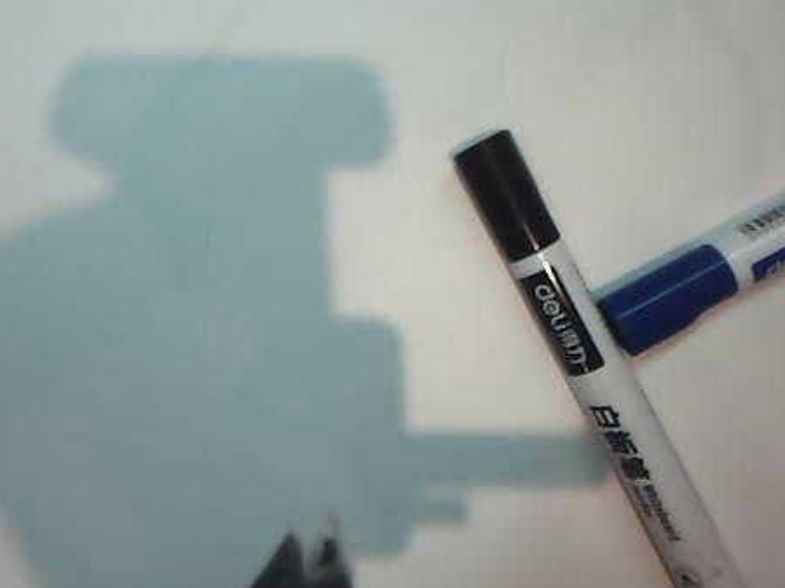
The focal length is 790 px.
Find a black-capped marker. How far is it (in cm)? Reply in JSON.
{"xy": [496, 175], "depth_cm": 19.4}
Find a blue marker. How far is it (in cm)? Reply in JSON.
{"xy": [662, 297], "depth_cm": 19.4}
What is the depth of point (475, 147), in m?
0.194
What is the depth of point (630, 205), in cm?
20.9
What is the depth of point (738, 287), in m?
0.194
